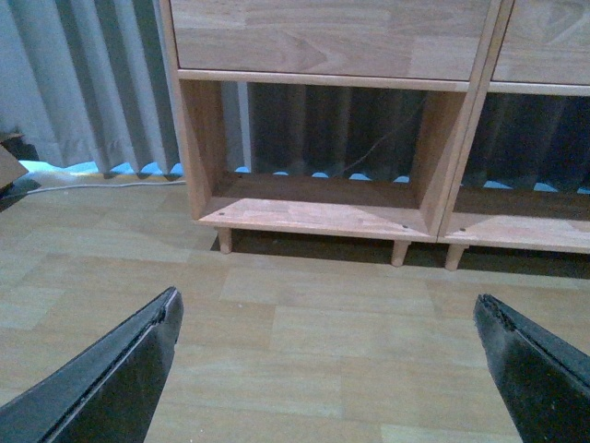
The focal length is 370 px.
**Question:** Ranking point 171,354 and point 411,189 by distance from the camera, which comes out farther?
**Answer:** Point 411,189.

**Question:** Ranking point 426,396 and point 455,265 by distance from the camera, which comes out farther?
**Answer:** Point 455,265.

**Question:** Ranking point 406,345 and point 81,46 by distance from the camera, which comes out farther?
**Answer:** Point 81,46.

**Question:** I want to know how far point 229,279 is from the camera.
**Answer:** Roughly 0.893 metres.

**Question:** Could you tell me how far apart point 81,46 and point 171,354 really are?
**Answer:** Roughly 1.256 metres.

